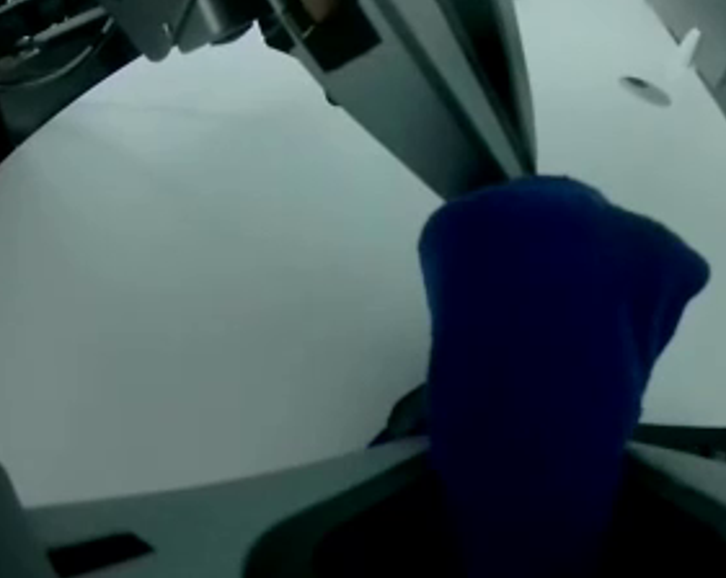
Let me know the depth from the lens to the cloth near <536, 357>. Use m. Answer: 0.069 m
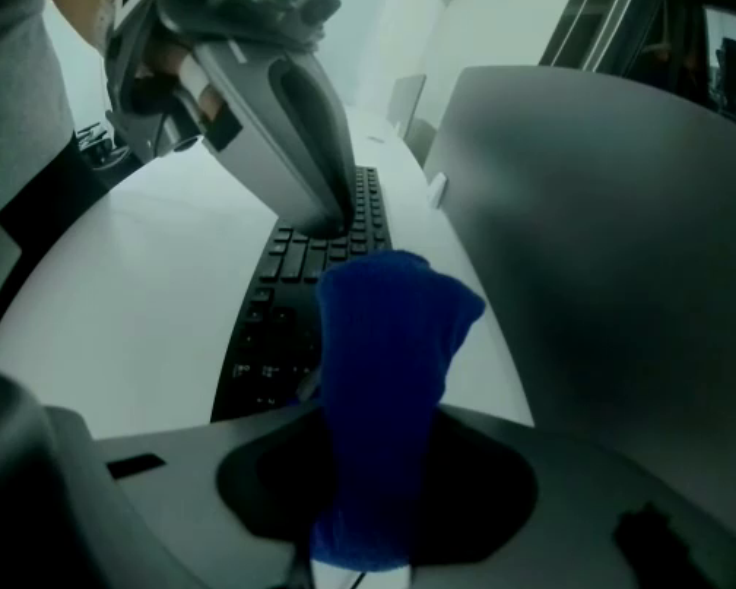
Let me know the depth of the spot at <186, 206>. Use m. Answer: 0.266 m
